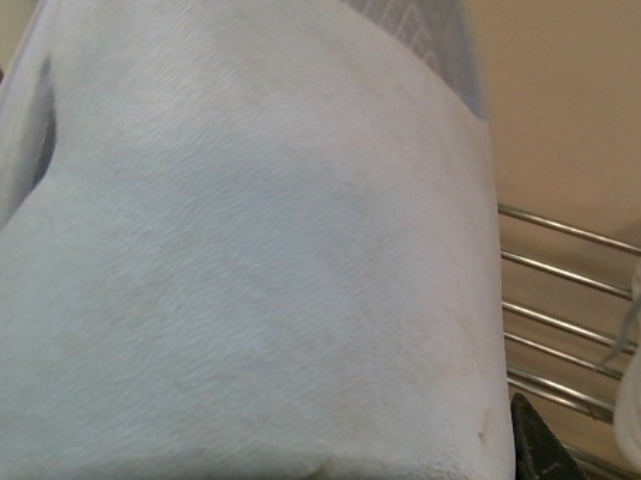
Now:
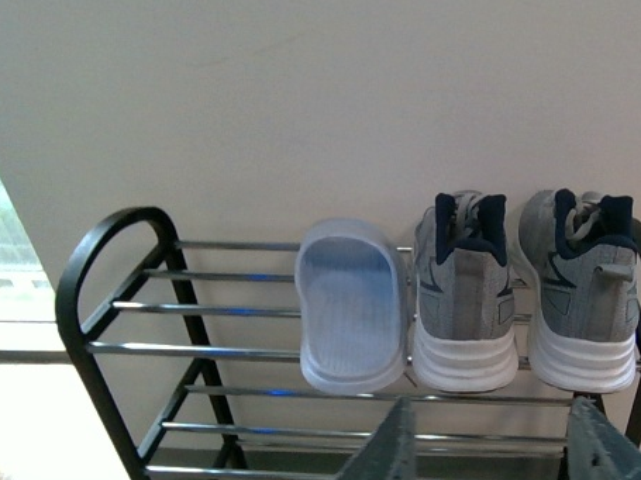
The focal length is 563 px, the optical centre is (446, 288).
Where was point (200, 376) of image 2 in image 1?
hidden
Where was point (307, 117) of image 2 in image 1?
[564, 60]
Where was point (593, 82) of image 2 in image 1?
out of view
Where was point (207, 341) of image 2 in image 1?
hidden
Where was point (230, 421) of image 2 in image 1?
hidden
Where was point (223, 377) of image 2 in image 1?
hidden
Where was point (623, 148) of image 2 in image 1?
out of view
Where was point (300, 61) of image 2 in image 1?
out of view
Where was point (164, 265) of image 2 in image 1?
hidden
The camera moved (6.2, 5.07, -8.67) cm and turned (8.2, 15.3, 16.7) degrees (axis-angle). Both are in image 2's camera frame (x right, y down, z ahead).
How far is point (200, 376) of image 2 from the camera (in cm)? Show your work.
Match in image 1: hidden, so can't triangulate
Estimated depth ≈ 71.5 cm
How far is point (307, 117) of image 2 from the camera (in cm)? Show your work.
Match in image 1: (564, 60)
Lens distortion: small
With the camera's turn undone = (564, 60) rotated by (-8.2, -15.3, -16.7) degrees = (357, 148)
Disparity in x = 357 - 307 = 50 px
Pixels from centre = 357 - 446 = -89 px
Depth = (focal length * move right - pixels from centre * move ahead) / disparity = (563 * 6.2 - (-89) * (-8.67)) / 50 = (3490.6 - 771.63) / 50 = 2718.97 / 50 = 54.4 cm
